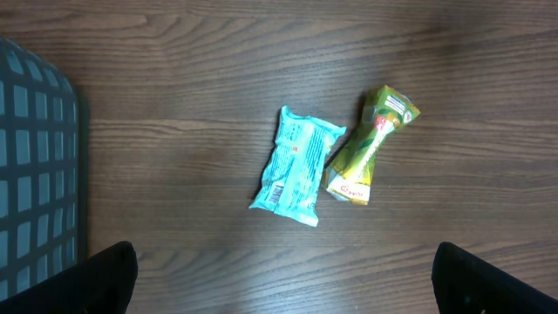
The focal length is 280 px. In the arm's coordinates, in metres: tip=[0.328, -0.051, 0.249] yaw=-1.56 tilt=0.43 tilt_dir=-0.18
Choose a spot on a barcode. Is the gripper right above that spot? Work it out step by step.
Barcode: at (275, 195)
Spot straight below the gripper: (261, 179)
Error right in the image ≈ 0.017 m
Error up in the image ≈ -0.017 m
Image right, in the arm's axes = (cos(yaw), sin(yaw)) = (cos(-1.56), sin(-1.56)) = (0.011, -1.000)
Image up, in the arm's axes = (-sin(yaw), cos(yaw)) = (1.000, 0.011)
Move = error right * image right + error up * image up = 0.017 * (0.011, -1.000) + (-0.017) * (1.000, 0.011) = (-0.017, -0.017) m
New position = tip + move = (0.328, -0.051) + (-0.017, -0.017) = (0.311, -0.068) m
Distance to move = sqrt((-0.017)^2 + (-0.017)^2) = 0.024 m
Lined up (within 0.02 m)? 0.024 >= 0.02, so no
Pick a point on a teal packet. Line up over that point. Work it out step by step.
Teal packet: at (307, 136)
Spot straight below the gripper: (261, 179)
Error right in the image ≈ 0.052 m
Error up in the image ≈ 0.051 m
Image right, in the arm's axes = (cos(yaw), sin(yaw)) = (cos(-1.56), sin(-1.56)) = (0.011, -1.000)
Image up, in the arm's axes = (-sin(yaw), cos(yaw)) = (1.000, 0.011)
Move = error right * image right + error up * image up = 0.052 * (0.011, -1.000) + 0.051 * (1.000, 0.011) = (0.052, -0.051) m
New position = tip + move = (0.328, -0.051) + (0.052, -0.051) = (0.380, -0.102) m
Distance to move = sqrt(0.052^2 + (-0.051)^2) = 0.073 m
Lined up to begin with (within 0.02 m)? 0.073 >= 0.02, so no
